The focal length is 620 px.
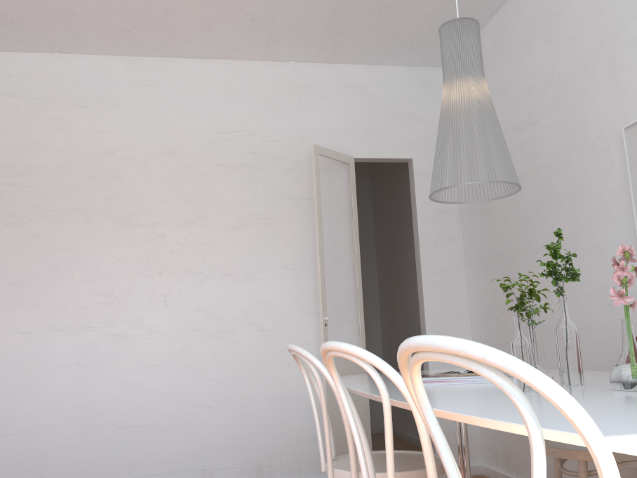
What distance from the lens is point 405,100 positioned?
456cm

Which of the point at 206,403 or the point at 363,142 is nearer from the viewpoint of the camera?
the point at 206,403

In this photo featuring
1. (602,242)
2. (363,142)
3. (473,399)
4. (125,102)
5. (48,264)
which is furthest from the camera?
(363,142)

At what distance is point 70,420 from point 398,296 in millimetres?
3173

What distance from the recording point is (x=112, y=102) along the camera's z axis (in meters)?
4.16

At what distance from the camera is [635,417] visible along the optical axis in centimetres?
101

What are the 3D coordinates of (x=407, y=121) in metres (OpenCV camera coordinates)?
(0.65, -0.85, 4.54)

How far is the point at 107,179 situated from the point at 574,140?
2.82 metres

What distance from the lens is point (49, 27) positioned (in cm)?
380

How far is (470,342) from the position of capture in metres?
0.79

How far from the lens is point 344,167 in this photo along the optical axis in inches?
169

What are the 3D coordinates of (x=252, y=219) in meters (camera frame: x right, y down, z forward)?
(-0.45, -0.13, 4.20)

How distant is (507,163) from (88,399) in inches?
118

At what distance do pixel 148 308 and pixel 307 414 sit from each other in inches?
48.6

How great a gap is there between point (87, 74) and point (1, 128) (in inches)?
25.8

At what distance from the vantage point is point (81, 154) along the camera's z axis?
4058 millimetres

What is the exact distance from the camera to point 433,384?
6.31ft

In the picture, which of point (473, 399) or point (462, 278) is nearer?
point (473, 399)

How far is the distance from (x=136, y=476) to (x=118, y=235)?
4.92 ft

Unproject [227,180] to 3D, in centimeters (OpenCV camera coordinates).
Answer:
(-62, -40, 421)

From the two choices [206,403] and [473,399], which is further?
[206,403]

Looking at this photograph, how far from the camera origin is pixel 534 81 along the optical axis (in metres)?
3.49

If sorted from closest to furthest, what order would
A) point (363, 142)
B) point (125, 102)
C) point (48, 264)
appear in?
point (48, 264), point (125, 102), point (363, 142)
